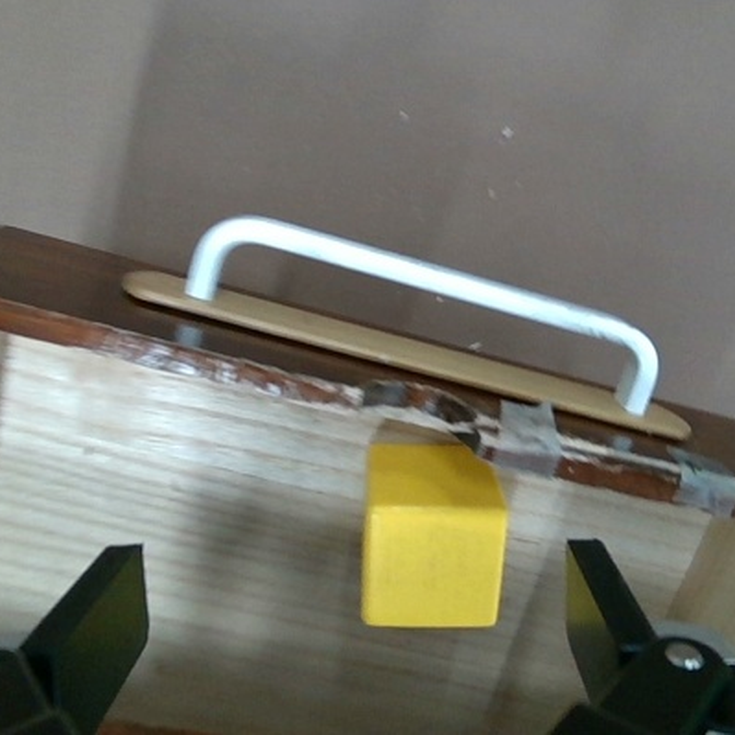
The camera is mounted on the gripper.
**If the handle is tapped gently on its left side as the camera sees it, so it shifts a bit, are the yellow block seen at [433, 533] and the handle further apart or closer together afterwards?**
Closer together.

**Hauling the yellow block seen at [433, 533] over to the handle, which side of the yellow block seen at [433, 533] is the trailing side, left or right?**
Right.

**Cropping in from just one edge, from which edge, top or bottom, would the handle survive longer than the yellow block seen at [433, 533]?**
Bottom.

